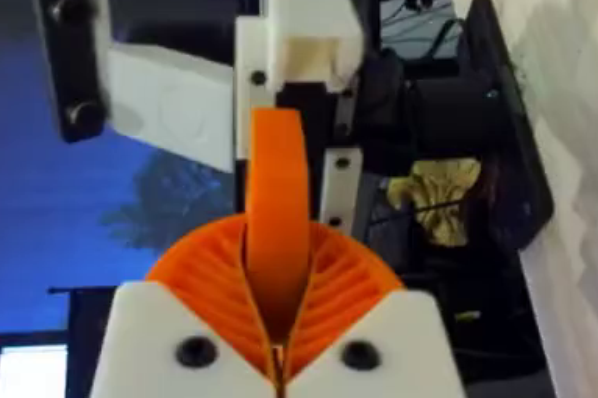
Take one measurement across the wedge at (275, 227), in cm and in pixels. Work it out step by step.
True size ≈ 2.0 cm
Endpoints: (245, 227), (311, 227)
Size in pixels = 311 − 245 = 66 px
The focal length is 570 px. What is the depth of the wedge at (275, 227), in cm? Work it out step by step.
Distance = focal length × true size / size in pixels = 570 × 2.0 / 66 = 17.3 cm
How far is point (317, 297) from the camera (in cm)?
16.3
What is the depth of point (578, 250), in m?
0.338
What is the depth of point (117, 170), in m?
2.590
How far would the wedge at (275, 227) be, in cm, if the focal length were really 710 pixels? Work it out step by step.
Distance = focal length × true size / size in pixels = 710 × 2.0 / 66 = 21.5 cm
